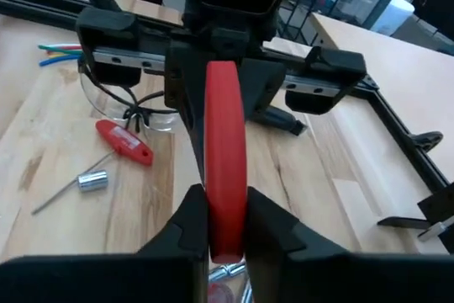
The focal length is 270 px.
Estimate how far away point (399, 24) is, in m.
2.59
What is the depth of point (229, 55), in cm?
16.7
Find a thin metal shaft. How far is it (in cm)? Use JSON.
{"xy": [53, 198], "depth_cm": 24.6}
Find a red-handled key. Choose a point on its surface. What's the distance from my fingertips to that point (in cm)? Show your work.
Where the fingertips would meet: at (228, 198), depth ≈ 10.9 cm
Red-handled key: at (129, 147), depth ≈ 29.6 cm
Ahead = object depth − fingertip depth = 29.6 − 10.9 = 18.7 cm
Right of the fingertips ≈ -8.9 cm
Down from the fingertips ≈ -2.4 cm
Distance = √(ahead² + right² + down²) = √(18.7² + (-8.9)² + (-2.4)²) = 20.8 cm
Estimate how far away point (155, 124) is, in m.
0.34
